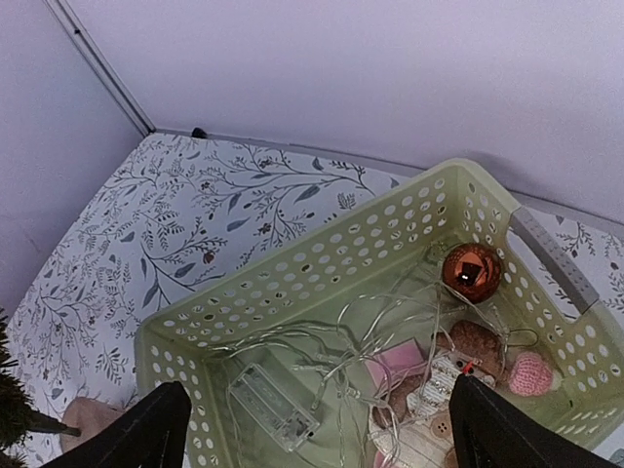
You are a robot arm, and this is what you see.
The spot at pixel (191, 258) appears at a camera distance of 37.5 centimetres.
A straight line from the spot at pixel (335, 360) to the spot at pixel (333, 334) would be 2.3 centimetres long.
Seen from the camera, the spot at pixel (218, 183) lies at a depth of 44.0 centimetres.
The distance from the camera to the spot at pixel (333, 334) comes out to 27.1 centimetres.
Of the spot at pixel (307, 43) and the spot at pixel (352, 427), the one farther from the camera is the spot at pixel (307, 43).
